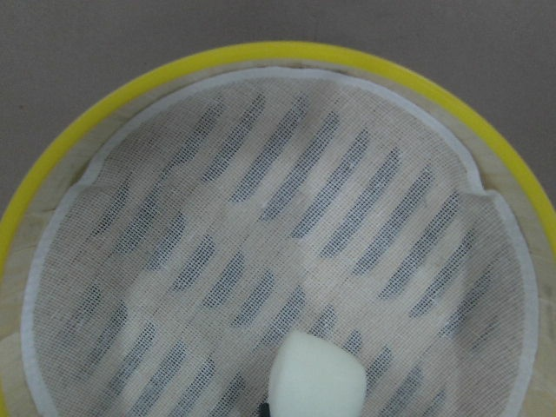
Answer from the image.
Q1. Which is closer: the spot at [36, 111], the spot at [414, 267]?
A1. spot at [414, 267]

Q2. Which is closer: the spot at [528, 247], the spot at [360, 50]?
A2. spot at [528, 247]

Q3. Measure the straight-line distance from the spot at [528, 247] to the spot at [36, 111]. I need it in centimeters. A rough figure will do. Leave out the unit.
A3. 24

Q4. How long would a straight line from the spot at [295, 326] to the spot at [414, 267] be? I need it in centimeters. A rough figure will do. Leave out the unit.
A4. 6

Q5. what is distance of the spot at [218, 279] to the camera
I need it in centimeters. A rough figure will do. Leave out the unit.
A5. 18

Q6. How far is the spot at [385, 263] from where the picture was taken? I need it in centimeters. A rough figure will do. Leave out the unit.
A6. 18

